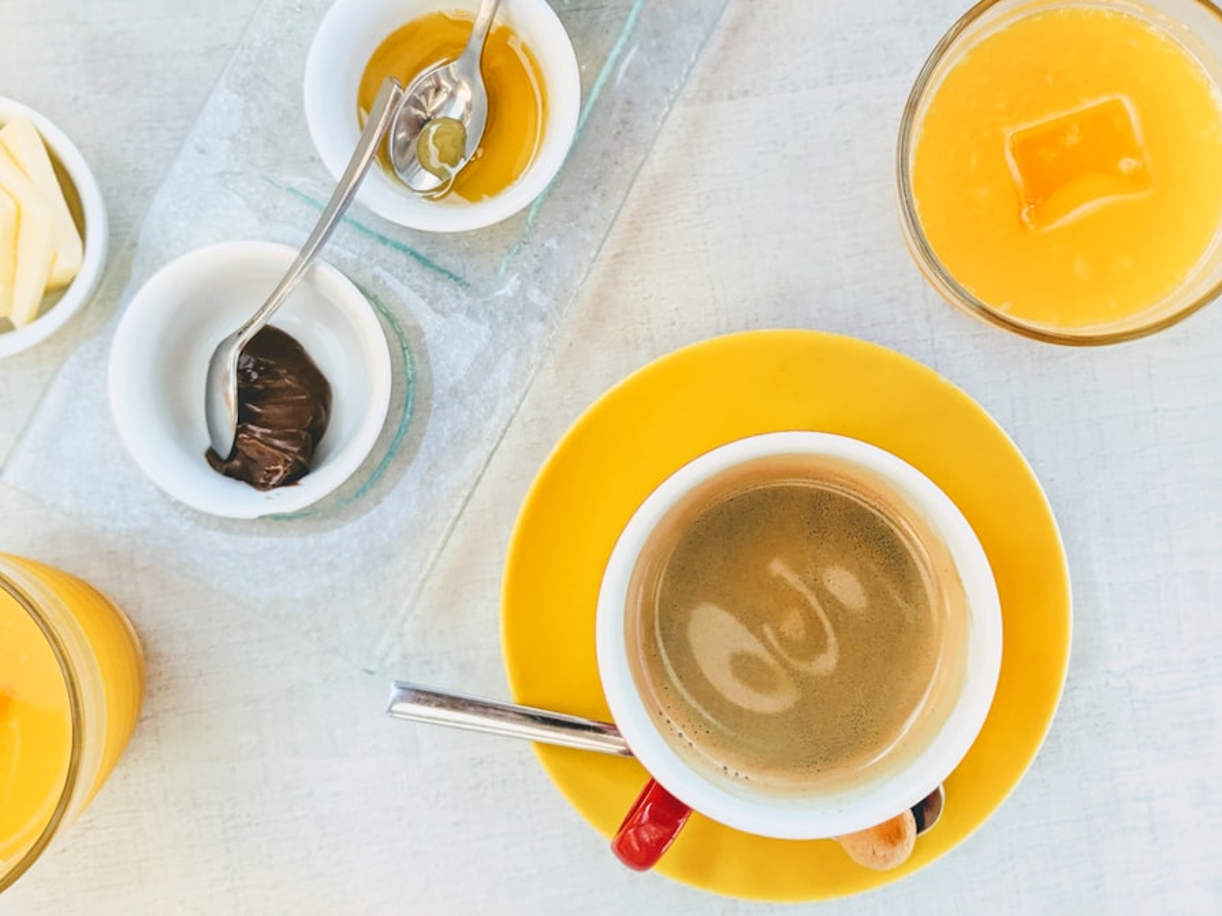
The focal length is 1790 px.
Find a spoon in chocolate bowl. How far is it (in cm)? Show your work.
Location: (291, 278)
Edge pixels: (209, 445), (398, 84)
Size in pixels = sqrt((398 - 209)^2 + (445 - 84)^2) = 407 px
Actual size ≈ 10.3 cm
Depth = focal length * actual size / size in pixels = 1790 * 10.3 / 407 = 45.3 cm
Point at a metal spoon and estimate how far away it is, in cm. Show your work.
Location: (550, 730)
Edge pixels: (390, 693), (943, 808)
Size in pixels = sqrt((943 - 390)^2 + (808 - 693)^2) = 565 px
Actual size ≈ 13.5 cm
Depth = focal length * actual size / size in pixels = 1790 * 13.5 / 565 = 42.8 cm
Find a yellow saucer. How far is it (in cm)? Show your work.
Location: (729, 413)
Edge pixels: (511, 544), (1069, 606)
Size in pixels = sqrt((1069 - 511)^2 + (606 - 544)^2) = 561 px
Actual size ≈ 13.9 cm
Depth = focal length * actual size / size in pixels = 1790 * 13.9 / 561 = 44.4 cm
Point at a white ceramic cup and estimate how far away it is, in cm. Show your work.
Location: (815, 801)
Edge pixels: (618, 855), (950, 502)
Size in pixels = sqrt((950 - 618)^2 + (855 - 502)^2) = 485 px
Actual size ≈ 11.2 cm
Depth = focal length * actual size / size in pixels = 1790 * 11.2 / 485 = 41.3 cm
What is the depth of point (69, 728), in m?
0.446
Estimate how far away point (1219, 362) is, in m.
0.486
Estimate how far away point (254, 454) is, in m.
0.461
